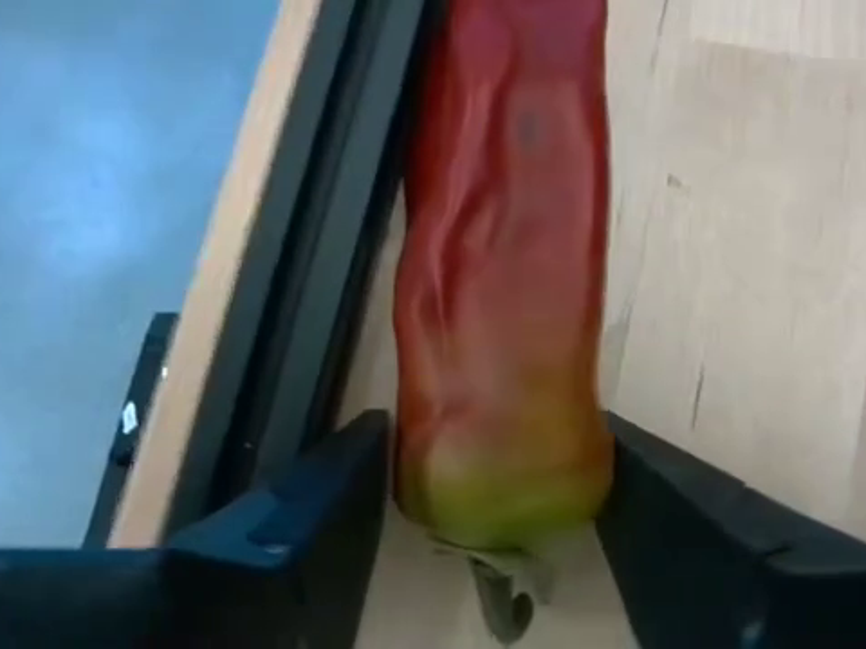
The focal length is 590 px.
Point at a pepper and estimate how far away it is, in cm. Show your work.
Pixel: (504, 447)
Edge pixels: (397, 275), (602, 273)
Size in pixels = √((602 - 397)² + (275 - 273)²) = 205 px
True size ≈ 3.4 cm
Distance from the camera = focal length · true size / size in pixels = 590 · 3.4 / 205 = 9.8 cm
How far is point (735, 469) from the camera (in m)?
0.111
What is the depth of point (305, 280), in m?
0.105
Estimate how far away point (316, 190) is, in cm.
10.8
